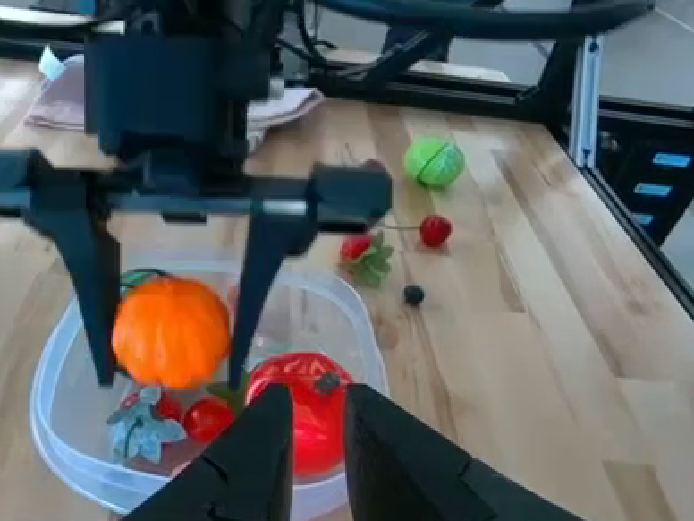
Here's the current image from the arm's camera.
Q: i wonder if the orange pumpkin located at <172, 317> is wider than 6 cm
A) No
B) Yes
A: A
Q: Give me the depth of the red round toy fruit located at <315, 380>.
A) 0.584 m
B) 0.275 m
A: B
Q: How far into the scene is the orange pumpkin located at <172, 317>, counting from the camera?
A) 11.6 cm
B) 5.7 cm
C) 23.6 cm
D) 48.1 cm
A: C
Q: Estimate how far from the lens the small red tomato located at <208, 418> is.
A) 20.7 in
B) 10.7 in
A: B
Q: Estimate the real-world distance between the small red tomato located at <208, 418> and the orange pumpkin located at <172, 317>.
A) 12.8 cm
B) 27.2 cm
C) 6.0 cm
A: C
